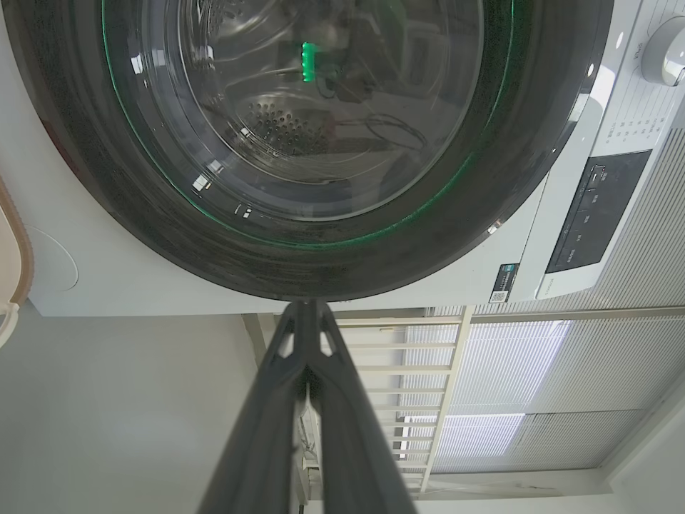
**In this picture, how far from the camera is the point at column 81, row 267? In cm, please.**
42.5 centimetres.

**How far from the point at column 81, row 267 is the point at column 251, row 29? In cm, please.**
35.7 centimetres.

**Quick one: depth of the point at column 654, row 133? In cm, please.**
34.2 centimetres.

**Quick one: depth of the point at column 251, row 29? In cm, please.**
32.2 centimetres.

